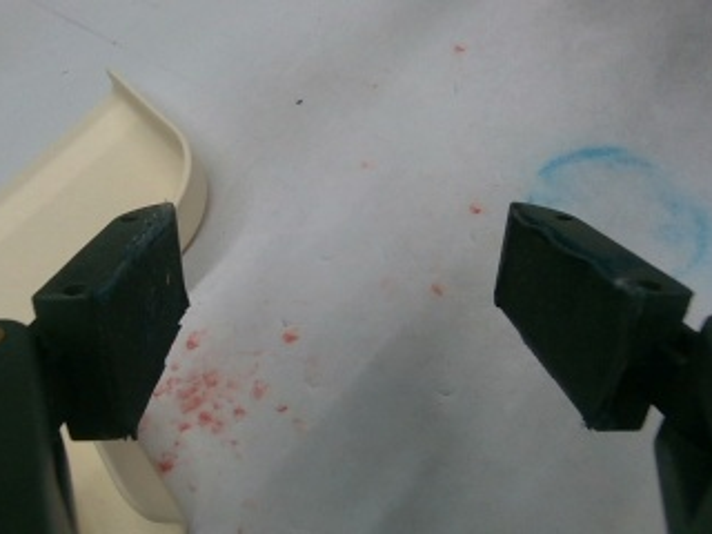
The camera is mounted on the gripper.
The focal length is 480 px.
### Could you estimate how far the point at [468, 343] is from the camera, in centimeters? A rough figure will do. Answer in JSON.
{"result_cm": 13}

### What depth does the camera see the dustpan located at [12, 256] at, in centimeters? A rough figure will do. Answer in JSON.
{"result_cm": 18}

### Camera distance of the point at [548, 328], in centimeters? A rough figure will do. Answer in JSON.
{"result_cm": 9}

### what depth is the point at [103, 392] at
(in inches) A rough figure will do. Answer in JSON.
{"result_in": 3}

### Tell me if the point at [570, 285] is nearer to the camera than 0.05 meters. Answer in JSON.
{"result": false}

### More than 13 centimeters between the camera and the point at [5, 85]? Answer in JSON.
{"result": true}

